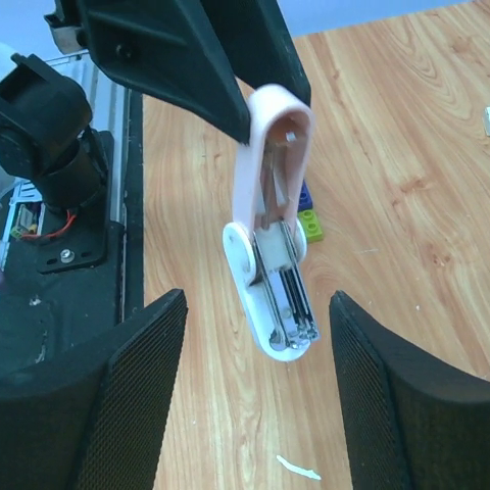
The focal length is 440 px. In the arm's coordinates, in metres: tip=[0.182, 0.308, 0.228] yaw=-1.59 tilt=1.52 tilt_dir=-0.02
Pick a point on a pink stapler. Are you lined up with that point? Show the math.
Pink stapler: pixel (264, 235)
Going straight down, the gripper lands at: (291, 447)
Offset right in the image ≈ 0.001 m
Offset up in the image ≈ 0.034 m
Image right, in the arm's axes = (cos(yaw), sin(yaw)) = (cos(-1.59), sin(-1.59)) = (-0.019, -1.000)
Image up, in the arm's axes = (-sin(yaw), cos(yaw)) = (1.000, -0.019)
Move = offset right × image right + offset up × image up = 0.001 × (-0.019, -1.000) + 0.034 × (1.000, -0.019) = (0.034, -0.002) m
Target = tip + move = (0.182, 0.308) + (0.034, -0.002) = (0.216, 0.306) m
Distance to move = √(0.034² + (-0.002)²) = 0.034 m
Lined up (within 0.02 m)? 0.034 ≥ 0.02, so no
